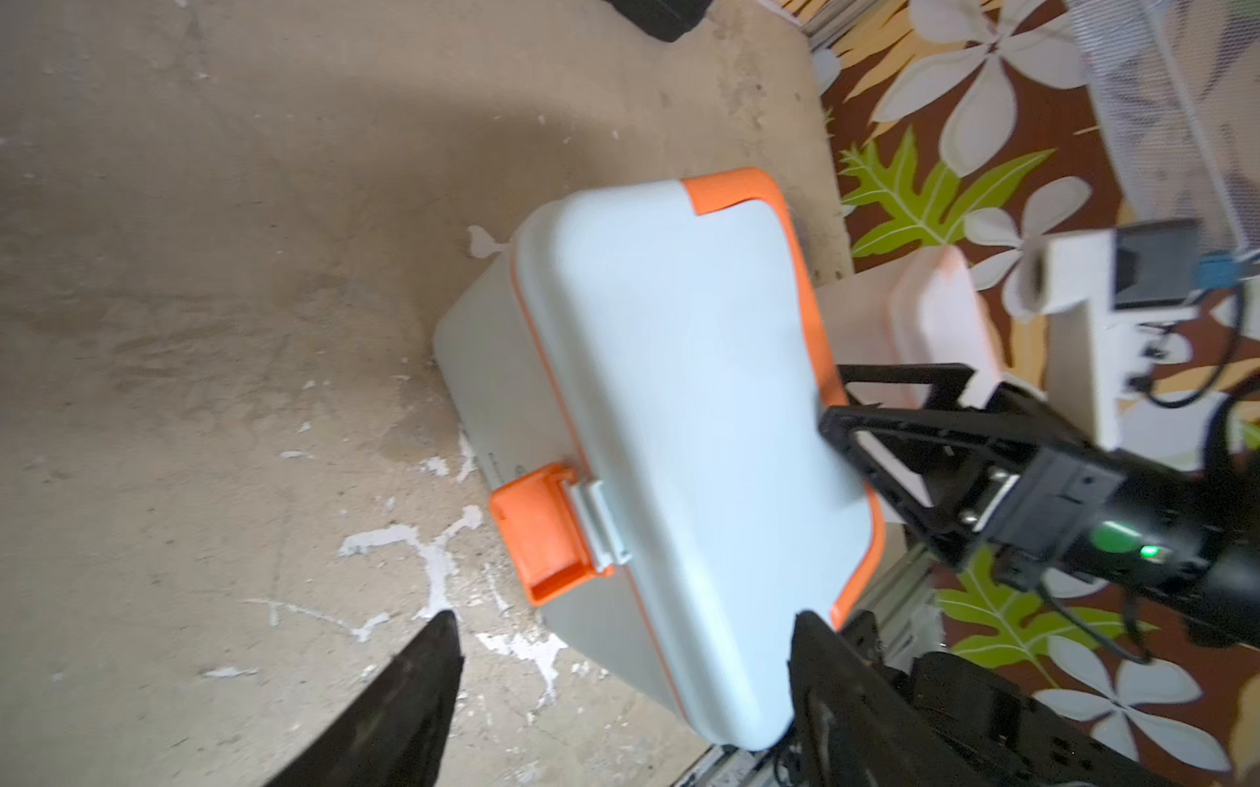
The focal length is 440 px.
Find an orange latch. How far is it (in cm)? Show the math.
Position in the image: (531, 509)
Edges: (526, 475), (573, 586)
Apparent size = √((573 - 526)² + (586 - 475)²) = 121 px
True size ≈ 4.3 cm
Depth = focal length × true size / apparent size = 440 × 4.3 / 121 = 15.6 cm
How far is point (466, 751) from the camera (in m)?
0.243
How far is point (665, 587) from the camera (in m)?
0.157
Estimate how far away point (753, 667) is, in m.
0.165
